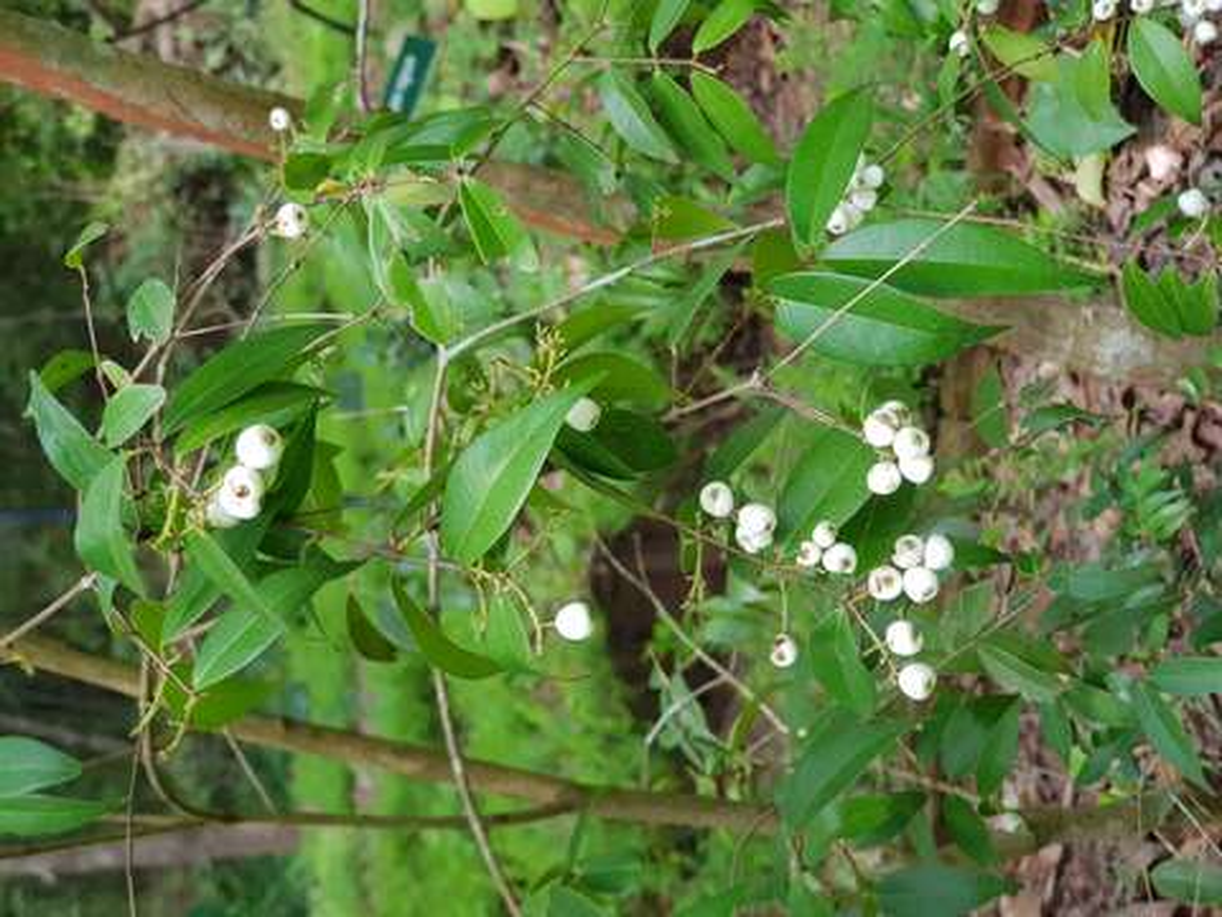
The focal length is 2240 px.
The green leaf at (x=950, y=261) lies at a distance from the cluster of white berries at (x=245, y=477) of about 228 millimetres.
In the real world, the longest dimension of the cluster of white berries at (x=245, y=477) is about 33 millimetres.
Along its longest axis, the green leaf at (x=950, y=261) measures 83 millimetres.
